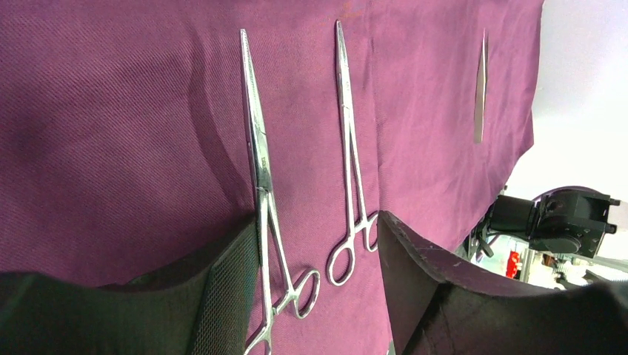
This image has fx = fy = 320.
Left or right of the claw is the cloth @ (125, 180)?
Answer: left
